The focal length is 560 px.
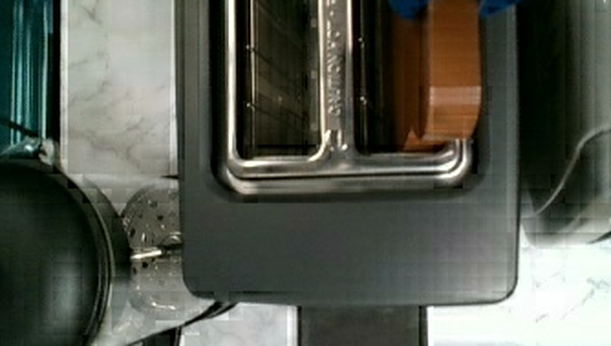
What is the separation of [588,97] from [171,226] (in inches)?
8.26

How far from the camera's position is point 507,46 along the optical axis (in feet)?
0.63

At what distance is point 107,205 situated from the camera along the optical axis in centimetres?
24.5

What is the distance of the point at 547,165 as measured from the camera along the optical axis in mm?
232

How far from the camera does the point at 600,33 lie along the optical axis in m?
0.18

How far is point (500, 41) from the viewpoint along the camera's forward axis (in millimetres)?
192

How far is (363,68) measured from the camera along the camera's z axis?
8.50 inches

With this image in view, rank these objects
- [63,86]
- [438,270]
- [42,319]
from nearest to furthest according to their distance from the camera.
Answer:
[438,270]
[42,319]
[63,86]

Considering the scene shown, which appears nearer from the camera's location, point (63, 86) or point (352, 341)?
point (352, 341)

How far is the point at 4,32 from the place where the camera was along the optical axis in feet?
1.57

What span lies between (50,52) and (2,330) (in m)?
0.30

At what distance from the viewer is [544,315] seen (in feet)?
1.18

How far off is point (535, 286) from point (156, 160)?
282 mm

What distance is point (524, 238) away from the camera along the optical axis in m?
0.37

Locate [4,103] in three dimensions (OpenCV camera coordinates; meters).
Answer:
(-0.245, -0.057, 0.473)

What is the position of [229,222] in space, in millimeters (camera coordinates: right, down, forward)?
(-29, 19, 221)

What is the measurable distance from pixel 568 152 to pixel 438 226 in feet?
0.17

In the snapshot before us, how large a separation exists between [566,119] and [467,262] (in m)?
0.06

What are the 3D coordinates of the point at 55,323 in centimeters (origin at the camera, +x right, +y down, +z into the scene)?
(-9.6, 5.8, 22.5)

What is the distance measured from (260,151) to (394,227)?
0.06 meters

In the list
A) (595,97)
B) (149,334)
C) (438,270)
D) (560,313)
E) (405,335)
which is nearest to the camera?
(595,97)

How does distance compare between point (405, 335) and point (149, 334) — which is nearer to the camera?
point (405, 335)

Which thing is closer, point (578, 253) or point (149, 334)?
point (149, 334)
